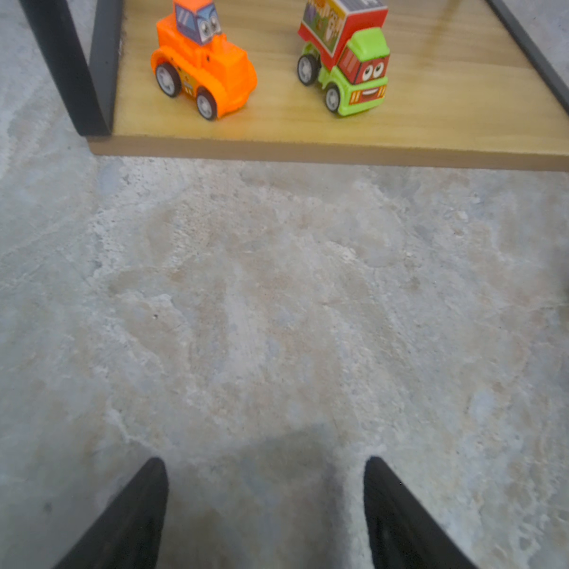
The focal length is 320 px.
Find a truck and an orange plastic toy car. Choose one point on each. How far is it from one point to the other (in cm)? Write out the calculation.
Truck: pixel (344, 60), depth ≈ 15.3 cm
Orange plastic toy car: pixel (201, 64), depth ≈ 14.0 cm
Offset across the image ≈ 6.6 cm
Depth offset = 15.3 - 14.0 = 1.3 cm
Distance = sqrt(offset across the image^2 + depth offset^2) = sqrt(6.6^2 + 1.3^2) = 6.7 cm
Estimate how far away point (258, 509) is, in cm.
10.1
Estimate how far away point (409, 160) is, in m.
0.175
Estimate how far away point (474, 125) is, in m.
0.184
